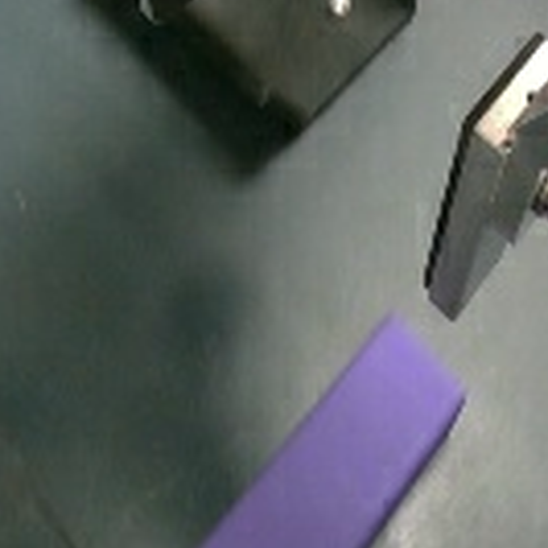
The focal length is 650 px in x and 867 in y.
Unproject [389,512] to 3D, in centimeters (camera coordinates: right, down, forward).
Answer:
(3.5, 5.5, 19.8)

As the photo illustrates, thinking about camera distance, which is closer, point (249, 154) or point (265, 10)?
point (249, 154)

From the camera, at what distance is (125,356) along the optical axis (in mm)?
227

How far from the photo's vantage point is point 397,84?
28.6 cm

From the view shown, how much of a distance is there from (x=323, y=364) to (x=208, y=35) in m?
0.111

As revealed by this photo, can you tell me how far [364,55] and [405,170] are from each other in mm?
47

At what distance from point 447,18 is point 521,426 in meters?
0.156

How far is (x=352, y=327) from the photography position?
23.6 centimetres

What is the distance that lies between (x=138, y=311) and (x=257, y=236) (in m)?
0.050

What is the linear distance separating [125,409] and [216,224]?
0.065 m

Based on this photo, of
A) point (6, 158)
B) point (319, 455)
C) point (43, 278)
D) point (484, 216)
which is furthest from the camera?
point (6, 158)

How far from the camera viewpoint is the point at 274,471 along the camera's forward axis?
19.2cm

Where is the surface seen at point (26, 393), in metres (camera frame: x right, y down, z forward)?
(-0.085, 0.031, 0.221)

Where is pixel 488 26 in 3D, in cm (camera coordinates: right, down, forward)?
(10.3, -8.9, 30.4)

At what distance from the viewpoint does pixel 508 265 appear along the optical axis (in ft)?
0.815

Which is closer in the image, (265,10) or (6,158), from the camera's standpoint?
(6,158)

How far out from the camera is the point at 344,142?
0.889ft

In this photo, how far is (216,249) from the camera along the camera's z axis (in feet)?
0.811

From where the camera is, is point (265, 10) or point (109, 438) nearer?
point (109, 438)

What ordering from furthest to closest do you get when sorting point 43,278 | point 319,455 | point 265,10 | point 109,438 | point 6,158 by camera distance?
point 265,10
point 6,158
point 43,278
point 109,438
point 319,455

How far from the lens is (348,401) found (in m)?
0.202

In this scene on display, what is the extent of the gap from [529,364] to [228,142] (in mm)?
134

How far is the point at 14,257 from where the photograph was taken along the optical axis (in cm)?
24.3
